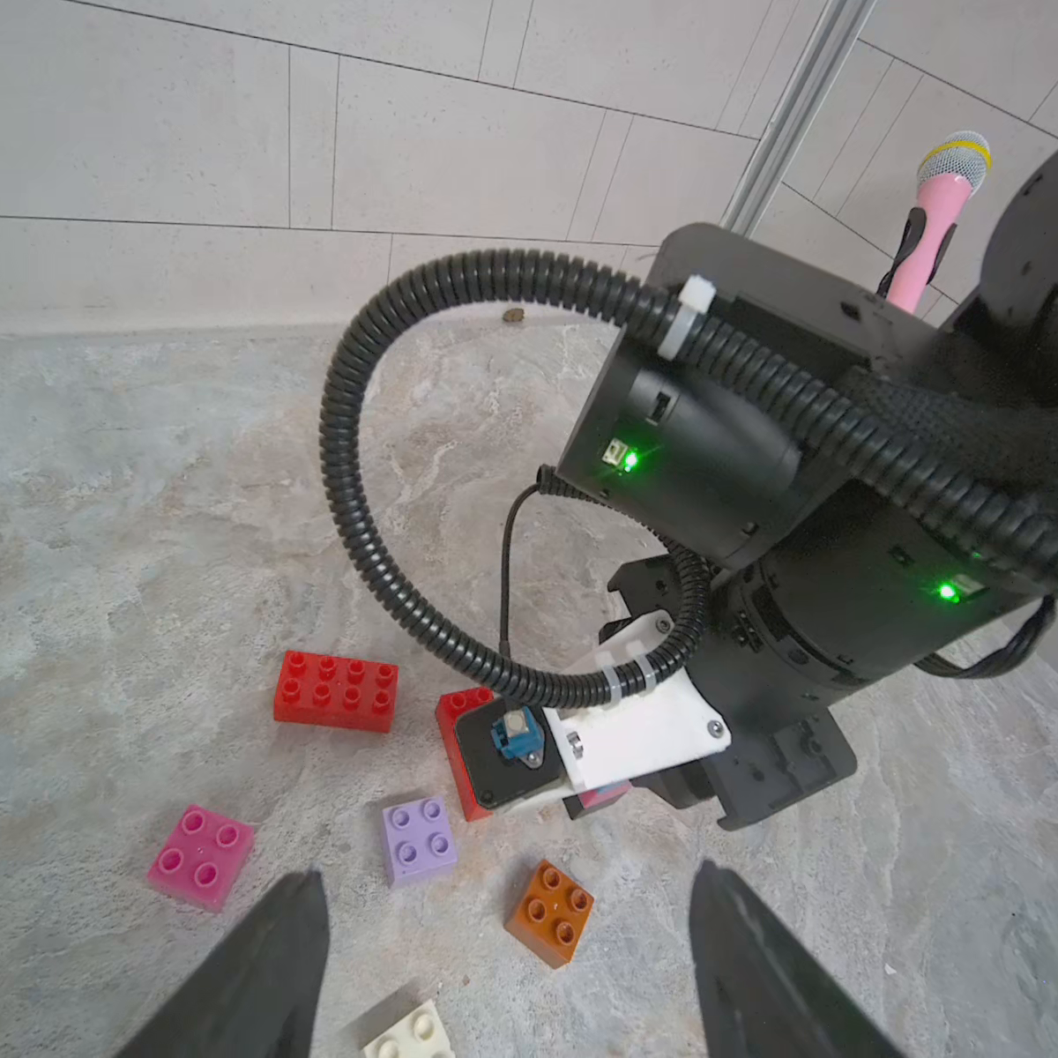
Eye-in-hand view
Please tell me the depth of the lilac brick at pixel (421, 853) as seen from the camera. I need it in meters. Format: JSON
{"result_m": 0.279}
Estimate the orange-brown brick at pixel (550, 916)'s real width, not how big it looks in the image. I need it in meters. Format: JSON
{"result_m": 0.033}
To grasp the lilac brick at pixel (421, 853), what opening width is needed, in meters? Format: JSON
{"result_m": 0.031}
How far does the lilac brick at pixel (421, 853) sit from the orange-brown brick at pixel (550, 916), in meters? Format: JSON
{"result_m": 0.067}
